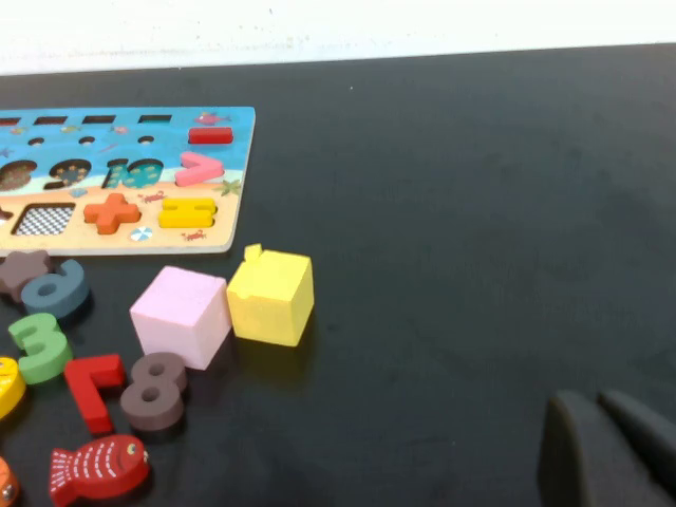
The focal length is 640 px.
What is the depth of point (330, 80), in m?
0.597
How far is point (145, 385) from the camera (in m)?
0.319
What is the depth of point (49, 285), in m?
0.379
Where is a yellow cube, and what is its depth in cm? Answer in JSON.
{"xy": [273, 298], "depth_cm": 33.4}
